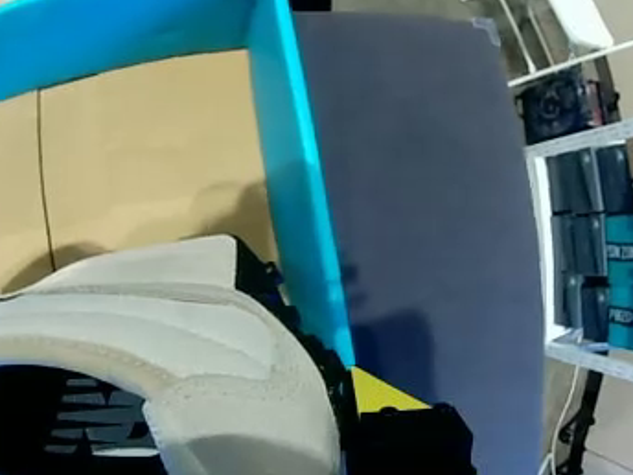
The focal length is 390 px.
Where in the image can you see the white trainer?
[74,383]

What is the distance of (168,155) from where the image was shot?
1.042ft

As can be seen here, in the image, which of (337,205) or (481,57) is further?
(481,57)

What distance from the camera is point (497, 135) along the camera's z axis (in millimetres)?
416

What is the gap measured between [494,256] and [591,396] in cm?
172.7

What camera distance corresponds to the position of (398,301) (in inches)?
14.97

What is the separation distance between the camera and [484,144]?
0.410m

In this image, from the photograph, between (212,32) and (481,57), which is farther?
(481,57)

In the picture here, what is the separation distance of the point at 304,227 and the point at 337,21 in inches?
10.12

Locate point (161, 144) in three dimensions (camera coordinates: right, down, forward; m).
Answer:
(-0.137, -0.081, 0.316)

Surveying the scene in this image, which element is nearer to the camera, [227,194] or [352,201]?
[227,194]

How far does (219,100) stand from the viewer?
32.8 cm

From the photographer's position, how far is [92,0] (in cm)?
19.3

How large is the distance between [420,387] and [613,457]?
1774mm

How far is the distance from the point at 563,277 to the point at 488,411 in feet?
3.423

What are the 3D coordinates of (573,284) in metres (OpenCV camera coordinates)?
(0.917, 0.174, 1.162)

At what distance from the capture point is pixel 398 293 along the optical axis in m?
0.380

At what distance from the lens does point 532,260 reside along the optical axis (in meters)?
0.429
